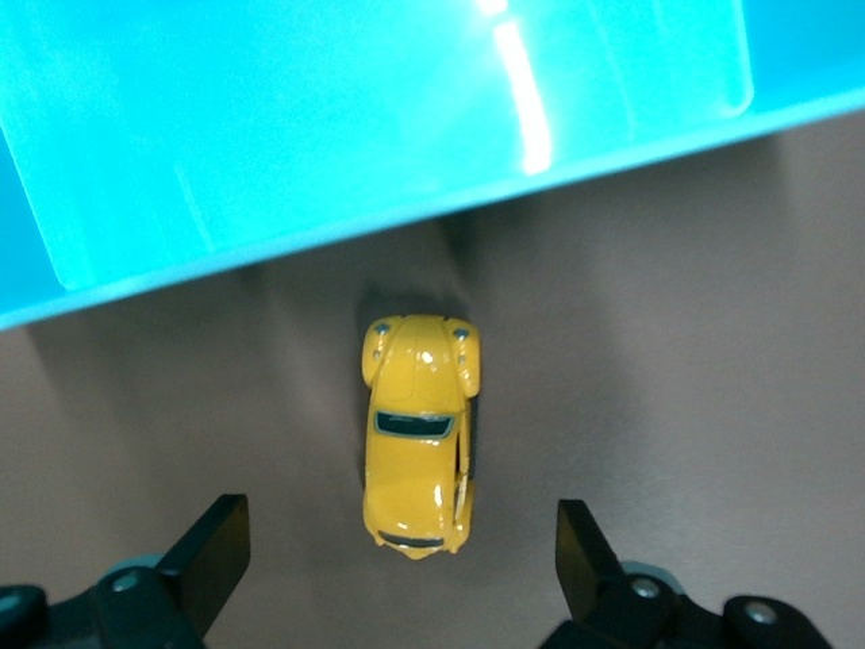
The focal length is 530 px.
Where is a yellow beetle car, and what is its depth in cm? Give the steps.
Pixel: (422, 358)
Endpoints: (421, 315), (421, 557)
Span in the image = 557 - 315 = 242 px
True span ≈ 10.1 cm
Depth = focal length · true span / span in the image = 530 · 10.1 / 242 = 22.1 cm
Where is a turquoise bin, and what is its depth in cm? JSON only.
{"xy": [193, 138], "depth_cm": 21.6}
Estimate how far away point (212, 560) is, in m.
0.13
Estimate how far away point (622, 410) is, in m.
0.22
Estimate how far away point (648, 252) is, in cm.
20.7
